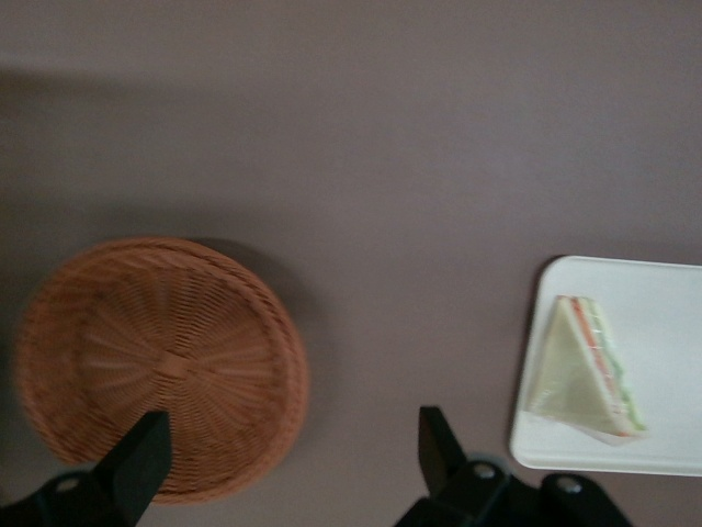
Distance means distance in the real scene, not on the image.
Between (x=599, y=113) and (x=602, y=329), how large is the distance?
0.784ft

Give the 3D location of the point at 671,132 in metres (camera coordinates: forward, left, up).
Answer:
(0.447, -0.336, 0.145)

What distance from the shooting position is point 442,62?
0.426 m

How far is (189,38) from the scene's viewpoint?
41.4 cm

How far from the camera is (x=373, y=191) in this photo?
0.450 m

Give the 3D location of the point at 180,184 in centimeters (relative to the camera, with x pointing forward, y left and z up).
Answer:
(44.1, 18.0, 8.7)

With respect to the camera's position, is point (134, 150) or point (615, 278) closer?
point (134, 150)

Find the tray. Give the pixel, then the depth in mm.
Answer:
(659, 318), 488 mm

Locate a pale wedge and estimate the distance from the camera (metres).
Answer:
(580, 373), 0.451 metres

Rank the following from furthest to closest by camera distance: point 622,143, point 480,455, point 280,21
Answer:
1. point 480,455
2. point 622,143
3. point 280,21

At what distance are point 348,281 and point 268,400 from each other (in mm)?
163

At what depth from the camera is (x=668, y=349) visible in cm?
49.6

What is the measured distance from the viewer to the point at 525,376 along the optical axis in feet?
1.625

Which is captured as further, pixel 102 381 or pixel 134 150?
pixel 102 381

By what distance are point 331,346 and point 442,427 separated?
0.362 m

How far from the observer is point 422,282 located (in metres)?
0.472

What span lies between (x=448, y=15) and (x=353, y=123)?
0.139 m

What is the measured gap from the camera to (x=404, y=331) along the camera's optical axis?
1.582 feet

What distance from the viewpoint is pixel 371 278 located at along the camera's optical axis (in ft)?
1.537
